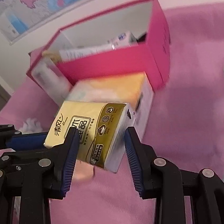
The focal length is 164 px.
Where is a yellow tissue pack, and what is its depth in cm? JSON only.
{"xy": [90, 131], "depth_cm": 11.8}
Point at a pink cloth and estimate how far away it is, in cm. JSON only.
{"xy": [194, 115], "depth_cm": 18.6}
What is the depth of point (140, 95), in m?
0.201
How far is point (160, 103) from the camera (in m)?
0.230
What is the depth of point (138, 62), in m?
0.213
